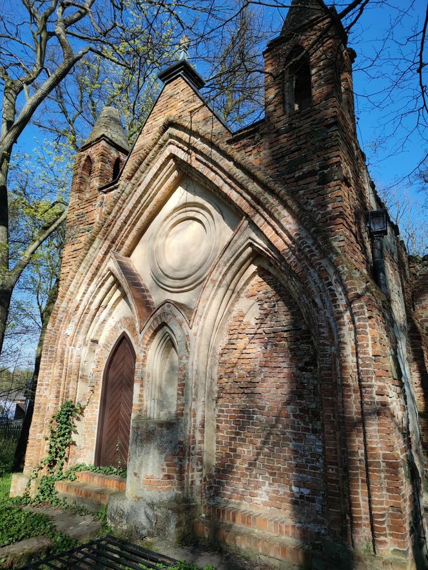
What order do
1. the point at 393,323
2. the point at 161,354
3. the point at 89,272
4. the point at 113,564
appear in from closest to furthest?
the point at 113,564, the point at 393,323, the point at 161,354, the point at 89,272

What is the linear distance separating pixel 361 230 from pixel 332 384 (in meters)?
2.46

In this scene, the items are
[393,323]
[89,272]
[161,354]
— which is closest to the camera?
[393,323]

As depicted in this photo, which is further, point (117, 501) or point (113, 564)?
point (117, 501)

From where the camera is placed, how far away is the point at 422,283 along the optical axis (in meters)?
8.04

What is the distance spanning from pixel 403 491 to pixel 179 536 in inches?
115

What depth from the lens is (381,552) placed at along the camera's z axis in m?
3.74

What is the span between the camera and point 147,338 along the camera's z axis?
6344 mm

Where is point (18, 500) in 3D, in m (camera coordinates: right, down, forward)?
(-3.63, 3.99, 6.82)

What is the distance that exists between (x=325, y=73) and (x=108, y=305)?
5833 mm

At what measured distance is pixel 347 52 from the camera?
21.5 ft

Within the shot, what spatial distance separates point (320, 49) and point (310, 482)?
628cm

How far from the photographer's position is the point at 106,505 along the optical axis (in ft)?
20.0

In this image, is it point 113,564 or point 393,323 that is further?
point 393,323

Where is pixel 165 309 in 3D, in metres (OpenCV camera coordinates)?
(-0.82, 0.42, 6.25)

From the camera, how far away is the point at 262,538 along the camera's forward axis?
452cm

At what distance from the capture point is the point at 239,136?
6.22m

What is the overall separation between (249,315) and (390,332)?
1991 millimetres

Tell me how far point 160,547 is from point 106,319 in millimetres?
4350

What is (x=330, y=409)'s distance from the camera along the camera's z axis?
436 centimetres

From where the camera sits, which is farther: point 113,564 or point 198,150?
point 198,150

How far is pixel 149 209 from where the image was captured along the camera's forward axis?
24.6 ft

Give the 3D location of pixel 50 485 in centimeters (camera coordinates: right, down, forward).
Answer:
(-308, 379, 693)
